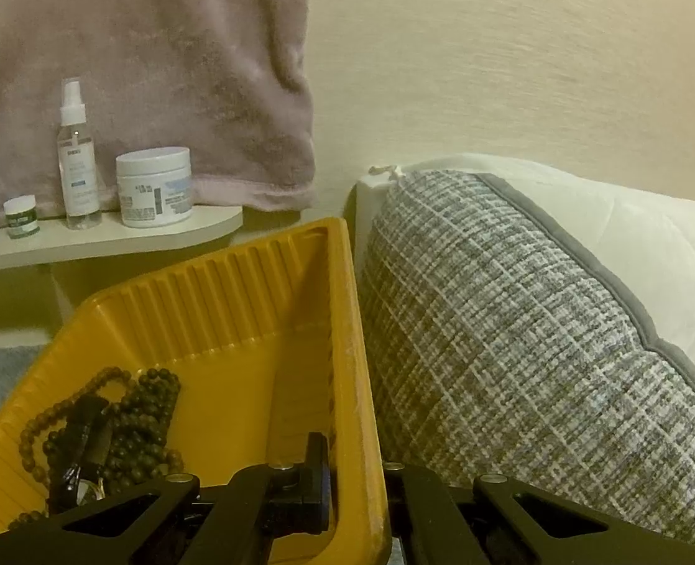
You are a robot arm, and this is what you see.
Ranking the tray @ (210,302) and the spot at (630,59) by distance from the camera, which comes out farther? Reply in plain English.
My answer is the spot at (630,59).
Give me the difference in range between the spot at (25,185) and the spot at (208,470), the first being farther. Reply in plain English.
By about 15.3 cm.
What's the depth to the spot at (122,172)? Reply in plain English.
It's about 33.2 cm away.
Of the spot at (29,481) and the spot at (442,221), which sits deeper in the scene? Reply in plain English.
Farther: the spot at (442,221)
Depth reading at the shelf @ (42,255)? Reply in plain English.
The shelf @ (42,255) sits about 31.2 cm away.
distance the tray @ (210,302) and the shelf @ (42,255)
Reply in plain English.
That's roughly 16.0 cm.
